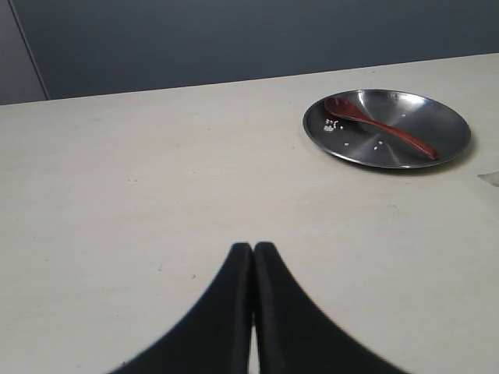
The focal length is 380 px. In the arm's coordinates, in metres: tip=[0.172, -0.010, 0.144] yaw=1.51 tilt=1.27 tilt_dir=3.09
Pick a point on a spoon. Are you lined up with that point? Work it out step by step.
Spoon: at (338, 107)
Spot straight below the gripper: below the image
Gap right in the image ~ 0.120 m
Gap up in the image ~ 0.395 m
Image right, in the arm's axes = (cos(yaw), sin(yaw)) = (cos(1.51), sin(1.51)) = (0.061, 0.998)
Image up, in the arm's axes = (-sin(yaw), cos(yaw)) = (-0.998, 0.061)
Move = gap right * image right + gap up * image up = 0.120 * (0.061, 0.998) + 0.395 * (-0.998, 0.061) = (-0.387, 0.144) m
Target = tip + move = (0.172, -0.010) + (-0.387, 0.144) = (-0.215, 0.134) m
Distance to move = sqrt((-0.387)**2 + 0.144**2) = 0.413 m
Lined up (within 0.02 m)? 0.413 >= 0.02, so no
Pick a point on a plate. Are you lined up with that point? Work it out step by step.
Plate: at (355, 142)
Spot straight below the gripper: below the image
Gap right in the image ~ 0.129 m
Gap up in the image ~ 0.320 m
Image right, in the arm's axes = (cos(yaw), sin(yaw)) = (cos(1.51), sin(1.51)) = (0.061, 0.998)
Image up, in the arm's axes = (-sin(yaw), cos(yaw)) = (-0.998, 0.061)
Move = gap right * image right + gap up * image up = 0.129 * (0.061, 0.998) + 0.320 * (-0.998, 0.061) = (-0.311, 0.148) m
Target = tip + move = (0.172, -0.010) + (-0.311, 0.148) = (-0.139, 0.138) m
Distance to move = sqrt((-0.311)**2 + 0.148**2) = 0.344 m
Lined up (within 0.02 m)? 0.344 >= 0.02, so no
